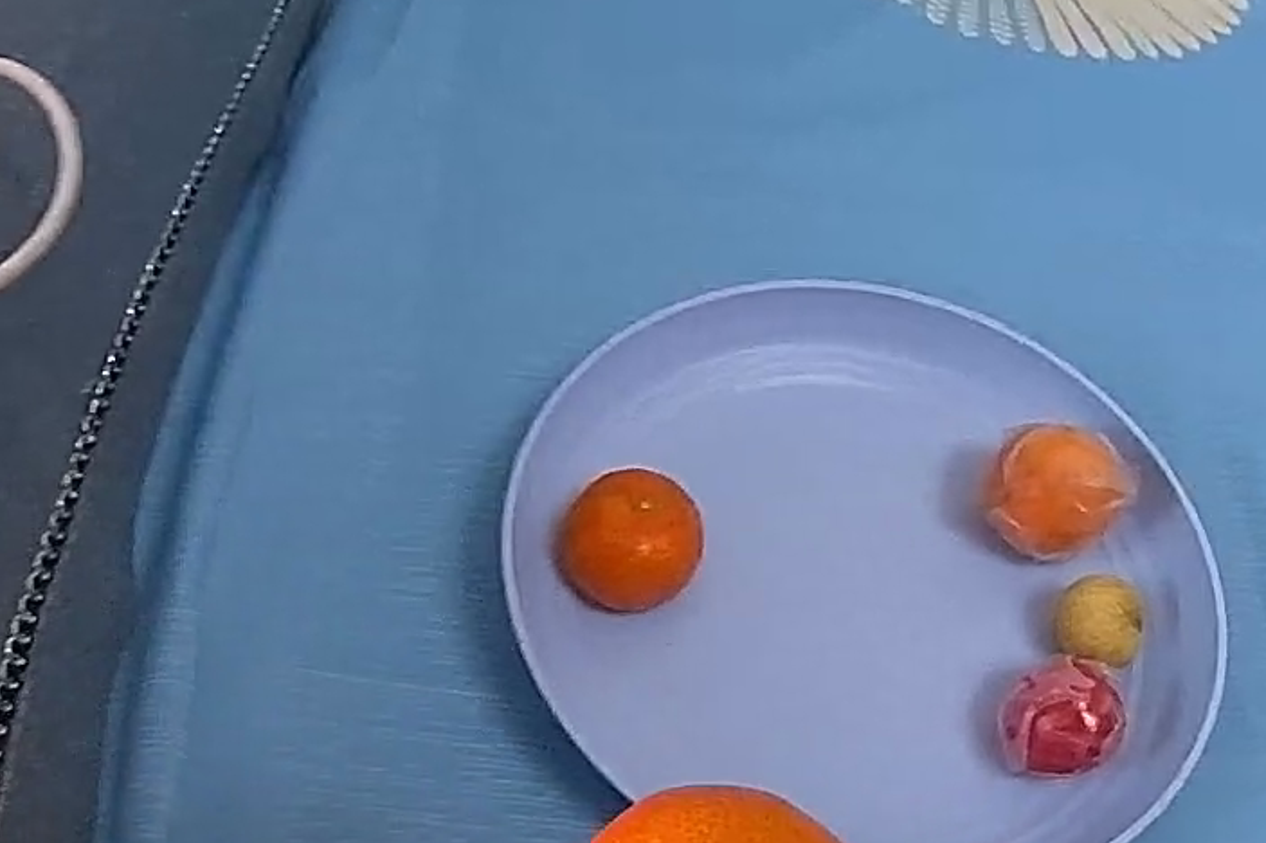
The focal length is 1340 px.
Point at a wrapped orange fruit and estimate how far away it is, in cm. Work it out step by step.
Pixel: (1058, 494)
Opposite edges: (1005, 541), (1101, 436)
Span in the image = √((1101 − 1005)² + (541 − 436)²) = 142 px
Physical span ≈ 4.1 cm
Depth = focal length × physical span / span in the image = 1340 × 4.1 / 142 = 38.7 cm
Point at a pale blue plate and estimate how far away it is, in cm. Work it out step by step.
Pixel: (820, 404)
Opposite edges: (517, 455), (1220, 698)
Span in the image = √((1220 − 517)² + (698 − 455)²) = 744 px
Physical span ≈ 20.3 cm
Depth = focal length × physical span / span in the image = 1340 × 20.3 / 744 = 36.6 cm
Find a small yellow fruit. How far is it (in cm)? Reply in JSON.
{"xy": [1099, 620], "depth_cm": 35.6}
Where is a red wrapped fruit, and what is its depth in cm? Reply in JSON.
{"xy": [1063, 719], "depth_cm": 33.6}
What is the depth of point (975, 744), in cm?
35.0
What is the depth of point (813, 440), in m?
0.397
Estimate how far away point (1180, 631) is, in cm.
36.5
